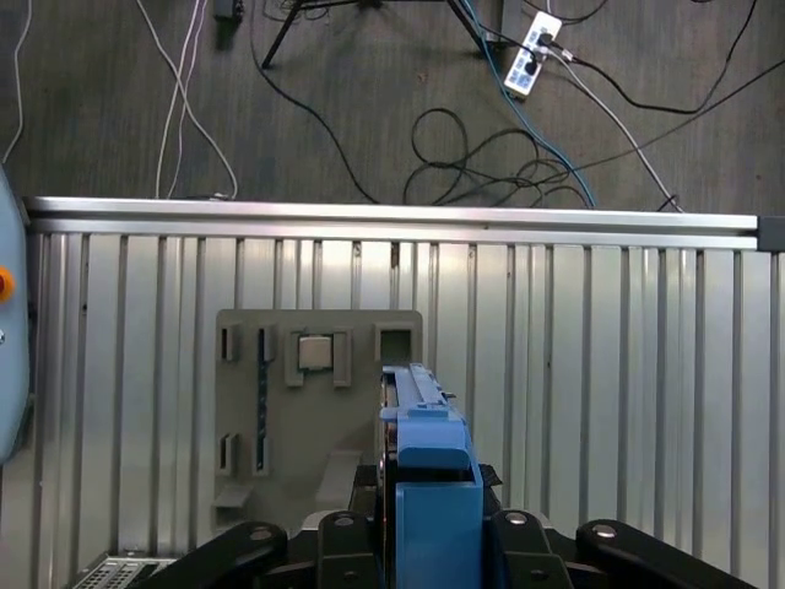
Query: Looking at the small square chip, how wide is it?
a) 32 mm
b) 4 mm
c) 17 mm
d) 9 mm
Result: a
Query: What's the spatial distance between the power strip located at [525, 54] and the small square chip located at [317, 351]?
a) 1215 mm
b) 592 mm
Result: a
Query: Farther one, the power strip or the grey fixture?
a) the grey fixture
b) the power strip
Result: b
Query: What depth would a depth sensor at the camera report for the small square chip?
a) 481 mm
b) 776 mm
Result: a
